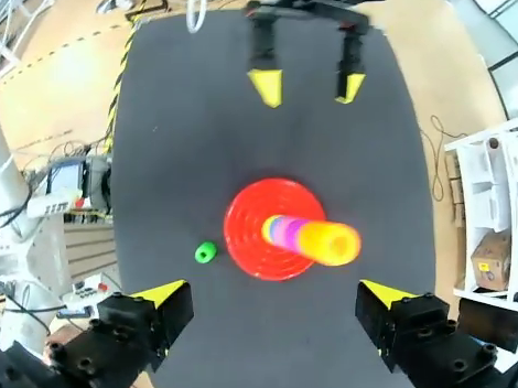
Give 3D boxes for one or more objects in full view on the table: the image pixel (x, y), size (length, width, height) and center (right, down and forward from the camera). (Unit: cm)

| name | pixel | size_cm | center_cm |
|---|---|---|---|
| green ring | [206, 251] | [2.9, 2.6, 5.6] | [-8.4, 8.8, 35.7] |

